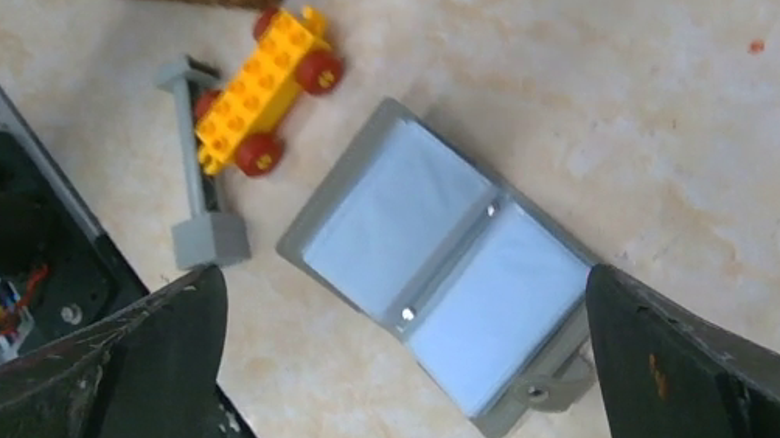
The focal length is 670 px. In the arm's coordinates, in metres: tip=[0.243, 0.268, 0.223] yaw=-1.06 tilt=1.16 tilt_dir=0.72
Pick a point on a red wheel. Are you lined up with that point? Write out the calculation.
Red wheel: pixel (257, 157)
Going straight down, the gripper lands at: (590, 319)
Offset right in the image ≈ -0.189 m
Offset up in the image ≈ 0.098 m
Image right, in the arm's axes = (cos(yaw), sin(yaw)) = (cos(-1.06), sin(-1.06)) = (0.489, -0.872)
Image up, in the arm's axes = (-sin(yaw), cos(yaw)) = (0.872, 0.489)
Move = offset right × image right + offset up × image up = -0.189 × (0.489, -0.872) + 0.098 × (0.872, 0.489) = (-0.007, 0.213) m
Goal = tip + move = (0.243, 0.268) + (-0.007, 0.213) = (0.236, 0.481) m
Distance to move = √((-0.007)² + 0.213²) = 0.213 m
Lined up (within 0.02 m)? 0.213 ≥ 0.02, so no
